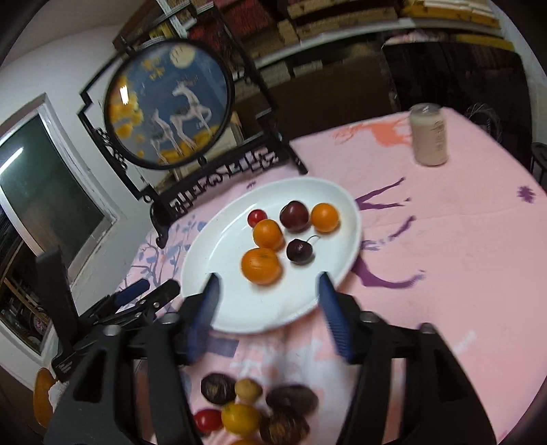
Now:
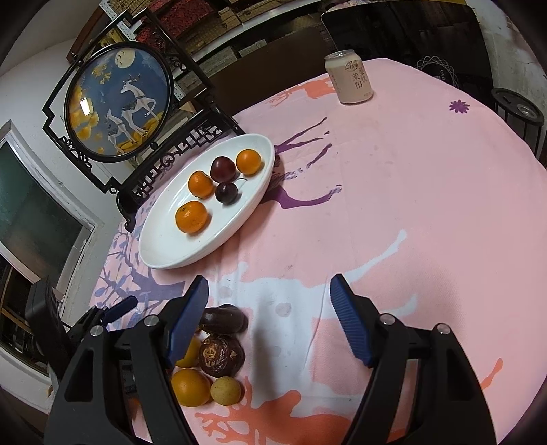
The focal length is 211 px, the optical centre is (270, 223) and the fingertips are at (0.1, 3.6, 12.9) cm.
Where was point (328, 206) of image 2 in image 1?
[412, 294]
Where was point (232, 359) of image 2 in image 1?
[300, 437]
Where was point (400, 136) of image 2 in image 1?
[479, 221]
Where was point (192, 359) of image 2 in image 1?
[252, 429]
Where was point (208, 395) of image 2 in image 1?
out of view
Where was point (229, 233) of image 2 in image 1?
[309, 307]
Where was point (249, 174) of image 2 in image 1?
[324, 232]
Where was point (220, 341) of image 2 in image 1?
[289, 420]
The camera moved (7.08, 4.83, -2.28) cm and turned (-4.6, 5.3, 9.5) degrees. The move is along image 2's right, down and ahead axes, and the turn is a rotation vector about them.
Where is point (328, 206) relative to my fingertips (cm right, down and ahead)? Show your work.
Match in image 1: (412, 294)
Lens distortion: too large to triangulate
Estimated depth ≈ 19.7 cm
Right of the camera = (x - centre x) * depth / focal length = (328 - 270) * 19.7 / 211 = 5.4 cm
Down from the camera = (y - centre y) * depth / focal length = (206 - 223) * 19.7 / 211 = -1.6 cm
From the fingertips = (right, down, depth) - fingertips = (5.4, -1.6, 19.7) - (0.1, 3.6, 12.9) = (5.3, -5.2, 6.8) cm
Would closing now pinch that exact spot? no
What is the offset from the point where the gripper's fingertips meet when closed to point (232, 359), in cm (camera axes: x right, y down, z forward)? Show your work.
Match in image 1: (300, 437)
Lens distortion: too large to triangulate
Estimated depth ≈ 13.7 cm
Right of the camera ≈ -3.0 cm
Down from the camera ≈ 10.6 cm
From the fingertips = (right, down, depth) - fingertips = (-3.0, 10.6, 13.7) - (0.1, 3.6, 12.9) = (-3.1, 7.0, 0.8) cm
Would closing now pinch that exact spot? no
